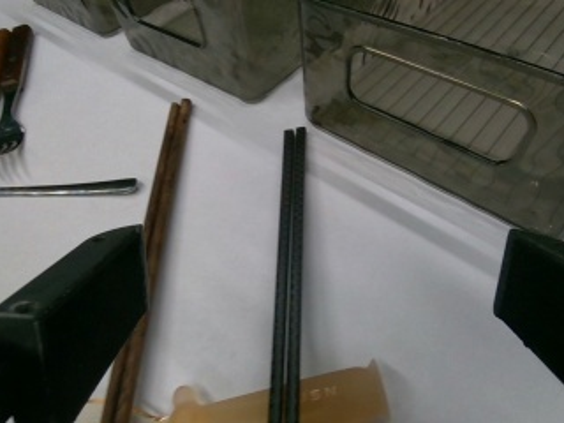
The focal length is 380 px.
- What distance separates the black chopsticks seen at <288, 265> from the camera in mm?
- 178 millimetres.
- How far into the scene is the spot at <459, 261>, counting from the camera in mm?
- 171 millimetres.
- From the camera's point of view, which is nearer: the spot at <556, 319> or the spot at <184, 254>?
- The spot at <556, 319>.
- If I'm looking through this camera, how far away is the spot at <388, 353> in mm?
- 151 millimetres.
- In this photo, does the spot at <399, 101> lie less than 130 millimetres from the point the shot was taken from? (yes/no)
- No.
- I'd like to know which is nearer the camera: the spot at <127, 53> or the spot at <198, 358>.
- The spot at <198, 358>.
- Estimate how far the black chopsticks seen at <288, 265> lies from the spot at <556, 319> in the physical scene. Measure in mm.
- 115 millimetres.
